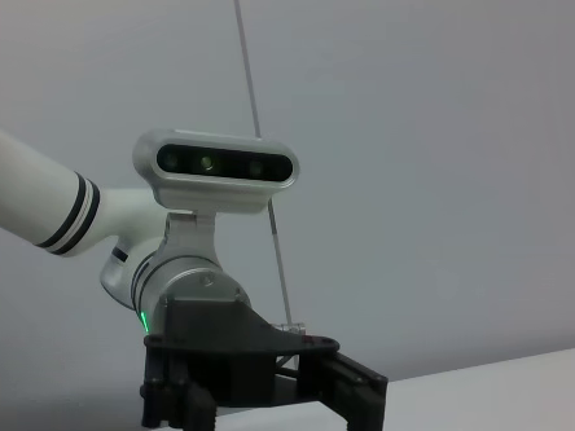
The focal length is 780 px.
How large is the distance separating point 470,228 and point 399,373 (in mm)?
170

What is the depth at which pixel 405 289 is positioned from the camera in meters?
0.828

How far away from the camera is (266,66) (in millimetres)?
781

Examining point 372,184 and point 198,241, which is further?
point 372,184

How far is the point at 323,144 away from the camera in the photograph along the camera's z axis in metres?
0.799

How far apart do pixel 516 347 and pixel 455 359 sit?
0.221ft

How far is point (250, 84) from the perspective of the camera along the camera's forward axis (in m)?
0.780

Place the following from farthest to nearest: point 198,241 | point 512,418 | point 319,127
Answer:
1. point 319,127
2. point 512,418
3. point 198,241

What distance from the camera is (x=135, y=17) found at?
757 mm

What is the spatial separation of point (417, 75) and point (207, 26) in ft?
0.711

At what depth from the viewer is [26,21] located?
743 millimetres

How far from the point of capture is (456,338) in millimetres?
841

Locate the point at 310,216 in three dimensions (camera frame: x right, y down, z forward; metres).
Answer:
(0.023, 0.001, 0.805)

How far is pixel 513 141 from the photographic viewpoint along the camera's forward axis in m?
0.826

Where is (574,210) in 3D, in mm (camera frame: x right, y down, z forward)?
(301, -5, 843)

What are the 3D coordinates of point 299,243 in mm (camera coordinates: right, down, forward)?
(13, 29, 806)

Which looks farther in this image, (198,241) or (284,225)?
(284,225)

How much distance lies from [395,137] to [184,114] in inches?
8.51

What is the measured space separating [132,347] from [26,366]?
0.346 feet

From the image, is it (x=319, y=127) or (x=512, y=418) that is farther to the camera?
(x=319, y=127)

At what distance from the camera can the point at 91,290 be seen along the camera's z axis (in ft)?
2.540

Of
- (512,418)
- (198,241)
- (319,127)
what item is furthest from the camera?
(319,127)

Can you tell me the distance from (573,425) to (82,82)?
1.764 feet
